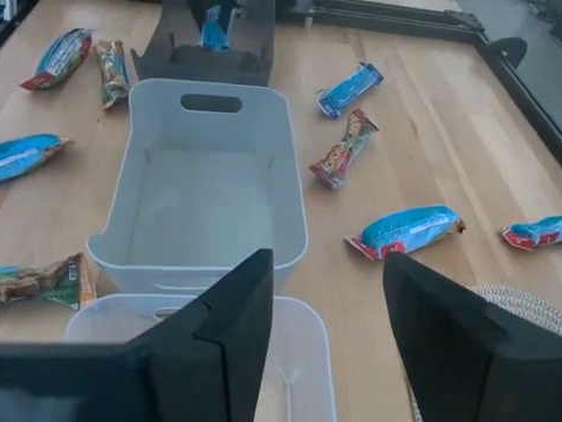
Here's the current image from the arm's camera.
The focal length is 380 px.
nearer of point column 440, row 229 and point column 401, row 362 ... point column 401, row 362
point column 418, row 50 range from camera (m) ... 0.63
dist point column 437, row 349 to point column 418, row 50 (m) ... 0.66
